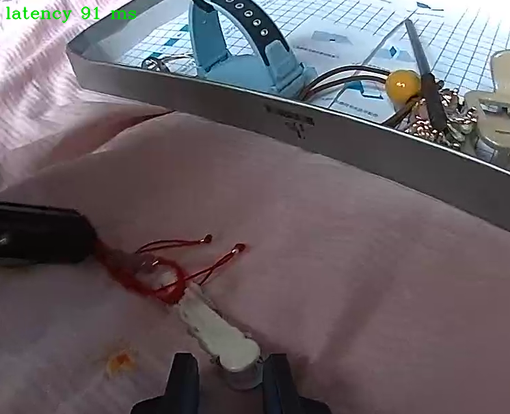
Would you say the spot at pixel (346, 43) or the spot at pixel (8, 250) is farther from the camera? the spot at pixel (346, 43)
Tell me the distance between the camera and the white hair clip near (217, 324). 128 mm
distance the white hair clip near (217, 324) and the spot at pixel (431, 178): 99 mm
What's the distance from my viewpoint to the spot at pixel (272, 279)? 143 mm
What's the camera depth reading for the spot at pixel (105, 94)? 259 mm
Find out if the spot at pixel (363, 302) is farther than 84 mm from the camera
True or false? true
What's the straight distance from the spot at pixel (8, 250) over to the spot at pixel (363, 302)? 122 mm
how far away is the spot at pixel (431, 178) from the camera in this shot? 156 mm
